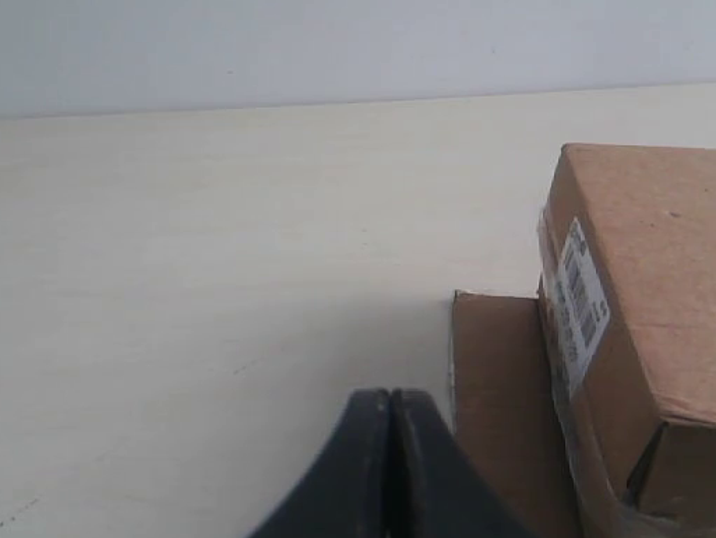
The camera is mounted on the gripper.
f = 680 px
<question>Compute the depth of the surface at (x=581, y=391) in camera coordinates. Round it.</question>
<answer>28 cm</answer>
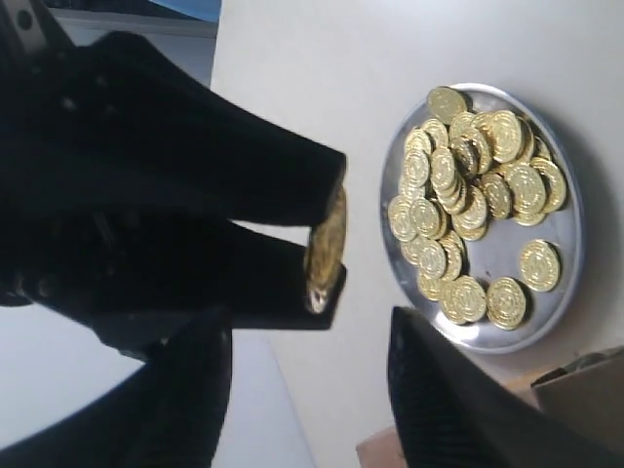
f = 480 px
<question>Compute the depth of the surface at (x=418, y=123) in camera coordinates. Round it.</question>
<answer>41 cm</answer>
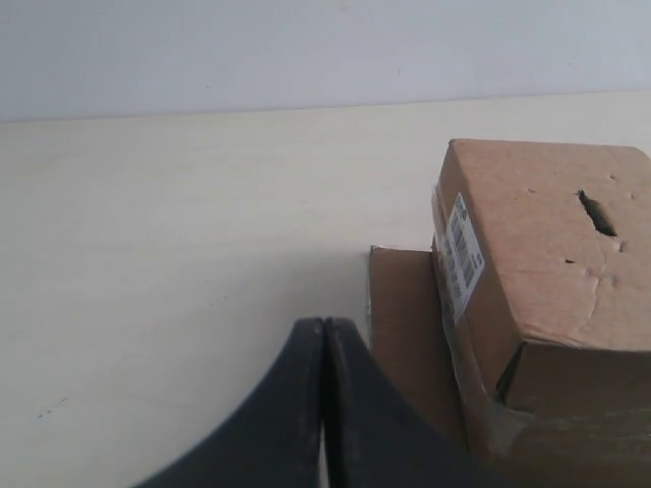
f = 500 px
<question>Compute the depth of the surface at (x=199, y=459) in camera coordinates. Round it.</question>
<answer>6 cm</answer>
